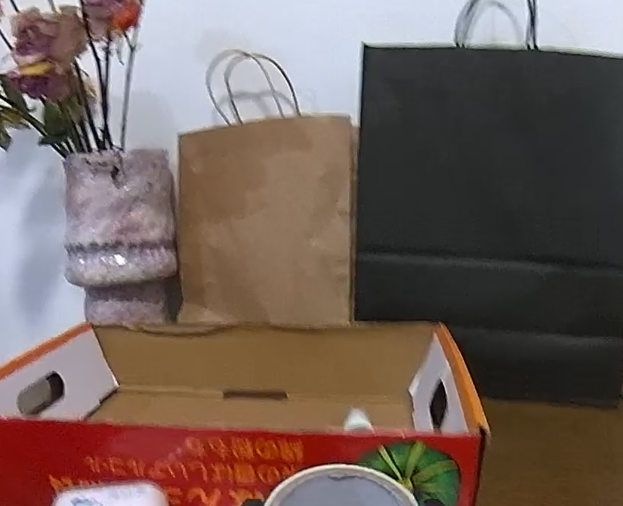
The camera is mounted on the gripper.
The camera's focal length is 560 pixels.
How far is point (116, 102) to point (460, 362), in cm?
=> 56.2 centimetres
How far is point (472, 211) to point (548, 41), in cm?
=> 24.2 centimetres
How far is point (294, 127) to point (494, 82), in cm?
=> 20.8 centimetres
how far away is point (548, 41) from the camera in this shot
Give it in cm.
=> 54.7 centimetres
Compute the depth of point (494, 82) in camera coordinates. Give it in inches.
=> 18.5 inches
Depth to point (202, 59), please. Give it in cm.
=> 65.7 centimetres
